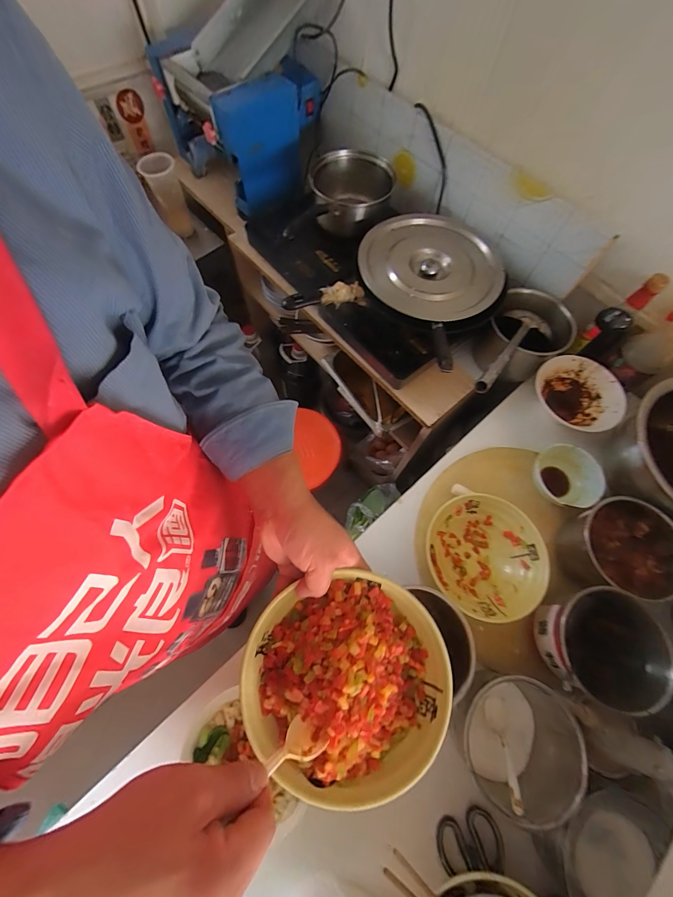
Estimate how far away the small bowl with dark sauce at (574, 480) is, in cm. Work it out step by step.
Edge pixels: (532, 476), (605, 476)
Real size ≈ 13.6 cm
Apparent size = 605 − 532 = 73 px
Focal length ≈ 340 px
Depth = focal length × real size ÷ apparent size = 340 × 13.6 ÷ 73 = 63.3 cm
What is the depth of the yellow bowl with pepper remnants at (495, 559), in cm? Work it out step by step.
Edge pixels: (487, 495), (487, 623)
Real size ≈ 21.4 cm
Apparent size = 623 − 495 = 128 px
Depth = focal length × real size ÷ apparent size = 340 × 21.4 ÷ 128 = 56.8 cm
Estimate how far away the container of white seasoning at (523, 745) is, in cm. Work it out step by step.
Edge pixels: (523, 676), (523, 829)
Real size ≈ 21.4 cm
Apparent size = 829 − 676 = 153 px
Depth = focal length × real size ÷ apparent size = 340 × 21.4 ÷ 153 = 47.6 cm
